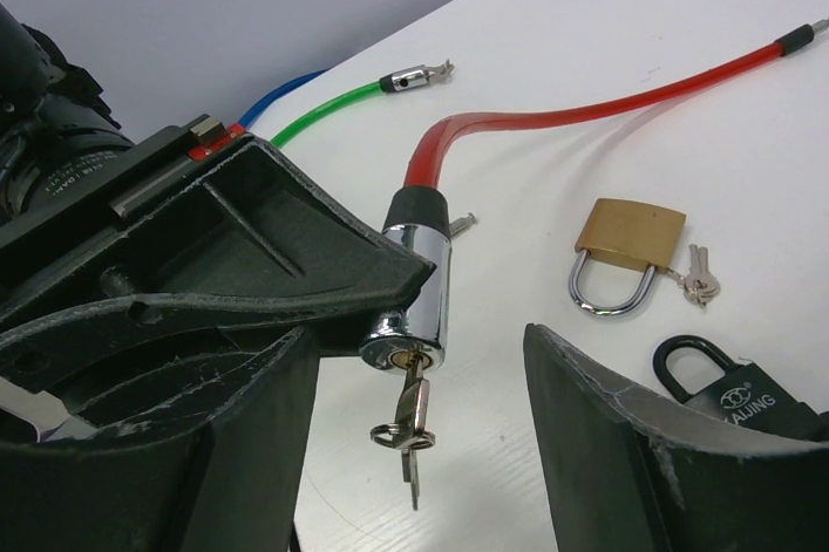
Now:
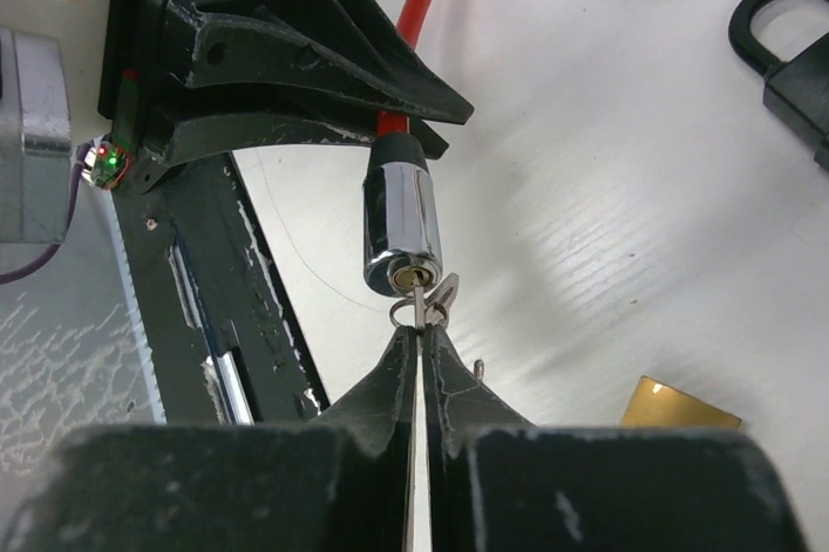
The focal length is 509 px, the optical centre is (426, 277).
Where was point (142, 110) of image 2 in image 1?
moved
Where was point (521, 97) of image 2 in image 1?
[509, 377]
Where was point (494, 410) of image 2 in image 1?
on the gripper
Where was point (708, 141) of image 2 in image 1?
hidden
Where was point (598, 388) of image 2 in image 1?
out of view
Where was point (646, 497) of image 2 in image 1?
on the gripper
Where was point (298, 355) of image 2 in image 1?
out of view
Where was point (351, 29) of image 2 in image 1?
moved
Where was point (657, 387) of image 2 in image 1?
out of view
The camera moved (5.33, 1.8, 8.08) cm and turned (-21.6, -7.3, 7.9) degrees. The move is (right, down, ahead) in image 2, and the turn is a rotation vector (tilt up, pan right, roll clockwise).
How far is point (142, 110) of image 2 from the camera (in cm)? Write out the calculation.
In image 1: it moved, so can't triangulate
Depth ≈ 15.8 cm
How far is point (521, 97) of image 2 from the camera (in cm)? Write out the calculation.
In image 1: (509, 377)
Lens distortion: small
Without the rotation = (509, 377) rotated by (21.6, 7.3, -7.9) degrees = (578, 166)
Disparity in y = 166 − 97 = 69 px
Pixels from centre = 166 − 277 = -111 px
Depth = (focal length × move down − pixels from centre × move ahead) ÷ disparity = (509 × 1.8 − (-111) × 8.08) ÷ 69 = (916.2 − (-896.88)) ÷ 69 = 1813.08 ÷ 69 = 26.3 cm
